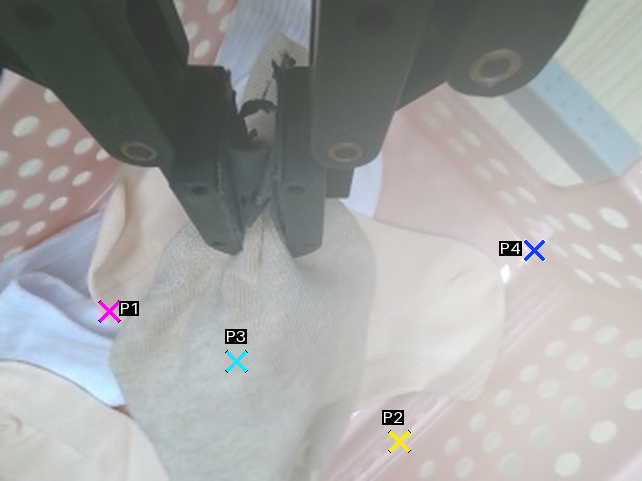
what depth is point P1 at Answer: The camera is 17.5 centimetres from point P1.
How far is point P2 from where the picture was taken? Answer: Roughly 20.6 centimetres.
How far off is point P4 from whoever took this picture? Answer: Roughly 20.3 centimetres from the viewpoint.
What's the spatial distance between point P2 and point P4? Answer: Straight line: 10.8 centimetres.
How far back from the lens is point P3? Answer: I'd estimate 9.6 centimetres.
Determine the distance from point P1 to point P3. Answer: Roughly 10.4 centimetres in a straight line.
